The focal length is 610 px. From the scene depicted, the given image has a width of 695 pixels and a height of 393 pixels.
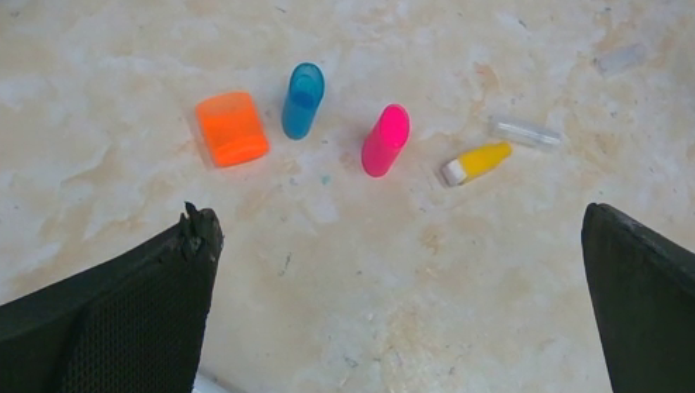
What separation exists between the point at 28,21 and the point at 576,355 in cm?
31.2

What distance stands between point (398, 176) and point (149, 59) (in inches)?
5.42

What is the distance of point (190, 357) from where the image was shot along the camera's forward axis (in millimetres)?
134

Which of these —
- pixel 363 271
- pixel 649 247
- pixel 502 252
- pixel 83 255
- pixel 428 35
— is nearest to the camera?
pixel 649 247

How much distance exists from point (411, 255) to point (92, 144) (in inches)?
6.14

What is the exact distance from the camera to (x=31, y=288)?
0.256 m

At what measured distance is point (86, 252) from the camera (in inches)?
10.45

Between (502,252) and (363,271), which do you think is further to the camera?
(502,252)

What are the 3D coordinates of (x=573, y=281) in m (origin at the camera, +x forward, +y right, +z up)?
(0.314, 0.119, -0.044)

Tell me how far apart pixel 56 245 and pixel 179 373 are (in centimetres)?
16.1

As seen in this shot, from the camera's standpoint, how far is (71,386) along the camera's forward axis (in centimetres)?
8.8

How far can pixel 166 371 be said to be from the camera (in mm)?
121

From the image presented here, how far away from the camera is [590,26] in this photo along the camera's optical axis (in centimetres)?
39.6

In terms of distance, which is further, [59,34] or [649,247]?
[59,34]

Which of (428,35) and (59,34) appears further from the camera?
(428,35)

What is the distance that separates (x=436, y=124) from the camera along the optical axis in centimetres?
33.3

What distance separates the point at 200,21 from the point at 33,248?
13.8 centimetres

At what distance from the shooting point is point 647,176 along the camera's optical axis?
1.166ft

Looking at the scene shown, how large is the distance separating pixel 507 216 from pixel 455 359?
82 mm

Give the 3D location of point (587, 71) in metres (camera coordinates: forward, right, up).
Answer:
(0.378, 0.157, 0.081)

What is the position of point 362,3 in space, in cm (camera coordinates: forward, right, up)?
(35.4, 0.9, 11.5)

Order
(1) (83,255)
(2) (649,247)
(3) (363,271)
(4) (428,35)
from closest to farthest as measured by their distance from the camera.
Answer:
(2) (649,247) < (1) (83,255) < (3) (363,271) < (4) (428,35)

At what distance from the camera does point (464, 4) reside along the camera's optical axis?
14.78 inches
